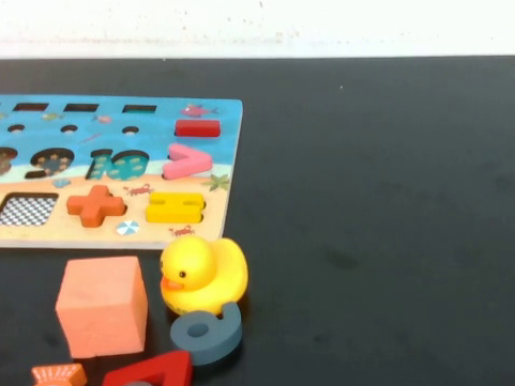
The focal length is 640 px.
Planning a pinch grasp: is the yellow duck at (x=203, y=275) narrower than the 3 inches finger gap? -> yes
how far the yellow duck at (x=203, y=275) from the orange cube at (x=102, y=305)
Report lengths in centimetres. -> 5
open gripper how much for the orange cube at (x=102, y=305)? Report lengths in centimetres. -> 5
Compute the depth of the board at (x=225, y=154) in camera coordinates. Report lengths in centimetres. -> 45
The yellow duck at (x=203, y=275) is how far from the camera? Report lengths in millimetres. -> 332
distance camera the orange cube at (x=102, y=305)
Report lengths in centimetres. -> 31
